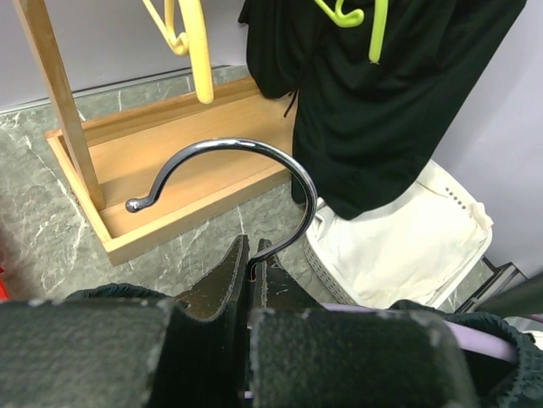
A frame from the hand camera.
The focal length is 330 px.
1. What depth does the camera see the surface at <102, 70> at? Reply in plain English.
Its depth is about 25.8 inches.
2. Give an estimate of the distance between the surface at <389, 12> and the surface at <115, 150>. Reply in plain English.
Close to 19.2 inches.
3. Tell me the distance from the viewpoint to the surface at <392, 287>. Reply in plain English.
It's roughly 20.6 inches from the lens.
4. What's the camera's distance to the surface at <389, 12>? Reply in plain English.
I'd estimate 17.7 inches.
5. Camera distance of the surface at <271, 237>? Reply in plain English.
That's 22.9 inches.
